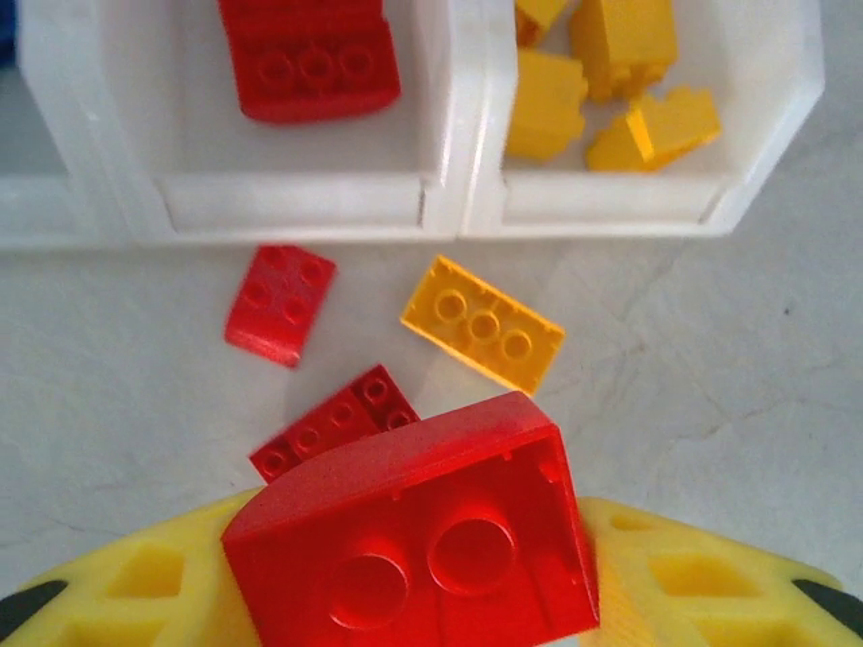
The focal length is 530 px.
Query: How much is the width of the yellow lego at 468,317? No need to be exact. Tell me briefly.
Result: Something like 3 cm.
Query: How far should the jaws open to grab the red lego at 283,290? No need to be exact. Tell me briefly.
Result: Looks like 3 cm.
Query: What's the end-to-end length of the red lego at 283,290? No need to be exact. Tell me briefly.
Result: Around 5 cm, longest side.
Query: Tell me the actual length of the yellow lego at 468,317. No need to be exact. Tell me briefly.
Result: I make the yellow lego at 468,317 about 6 cm.
